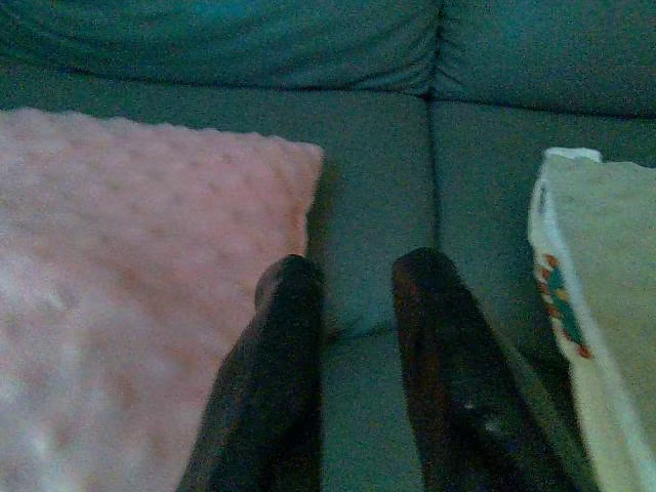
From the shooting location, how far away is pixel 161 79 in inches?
16.53

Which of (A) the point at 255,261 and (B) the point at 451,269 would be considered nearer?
(B) the point at 451,269

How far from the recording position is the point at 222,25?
1.275ft

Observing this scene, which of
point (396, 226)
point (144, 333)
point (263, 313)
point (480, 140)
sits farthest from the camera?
point (480, 140)

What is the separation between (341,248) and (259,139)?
9.5cm

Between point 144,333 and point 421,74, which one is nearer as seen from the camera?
point 144,333

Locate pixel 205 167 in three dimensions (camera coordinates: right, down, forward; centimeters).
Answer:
(-7.2, -4.4, 24.3)

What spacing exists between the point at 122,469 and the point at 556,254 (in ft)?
0.72

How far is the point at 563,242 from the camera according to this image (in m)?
0.22

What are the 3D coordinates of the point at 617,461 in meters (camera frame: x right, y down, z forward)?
(0.114, 0.086, 0.162)

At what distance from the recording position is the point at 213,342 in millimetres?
161

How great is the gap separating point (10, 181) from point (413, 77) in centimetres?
36.2

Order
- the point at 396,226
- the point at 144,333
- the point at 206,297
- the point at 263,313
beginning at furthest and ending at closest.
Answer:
the point at 396,226, the point at 206,297, the point at 144,333, the point at 263,313

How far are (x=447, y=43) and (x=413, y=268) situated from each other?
39.2 cm

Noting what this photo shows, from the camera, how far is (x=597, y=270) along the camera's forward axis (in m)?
0.21

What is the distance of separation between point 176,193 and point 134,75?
271 mm

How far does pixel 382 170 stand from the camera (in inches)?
13.91

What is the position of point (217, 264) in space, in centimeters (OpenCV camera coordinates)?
(-5.3, 1.1, 19.9)

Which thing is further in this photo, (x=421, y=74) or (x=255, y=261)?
(x=421, y=74)

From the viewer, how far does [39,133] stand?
0.788 feet

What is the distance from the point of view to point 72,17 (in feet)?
1.30

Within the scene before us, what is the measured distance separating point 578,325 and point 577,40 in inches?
12.13

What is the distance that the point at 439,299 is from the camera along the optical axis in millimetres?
72
